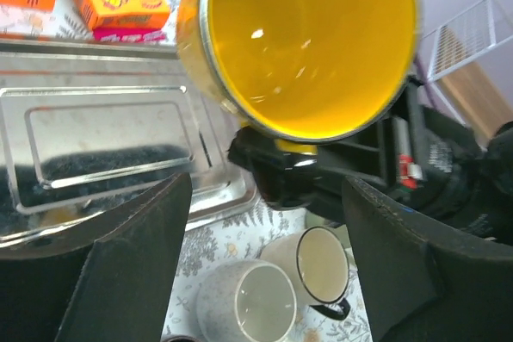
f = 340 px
Q1. From the camera's perspective, does the hand sit right or left of the yellow mug seen at 297,27?
[a] right
[b] left
A1. b

Q2. Quick check: is the black handle seen at 339,314 more than 20 centimetres away from the fingertips on the gripper, as the crow flies?
[a] No
[b] Yes
A2. b

Q3. Considering only the image's vertical axis, to reach the yellow mug seen at 297,27, which way does the black handle seen at 339,314 need to move?
[a] down
[b] up
A3. b

Q4. would the black handle seen at 339,314 travel farther from the camera or closer to it on its way to the yellow mug seen at 297,27?
[a] farther
[b] closer
A4. b

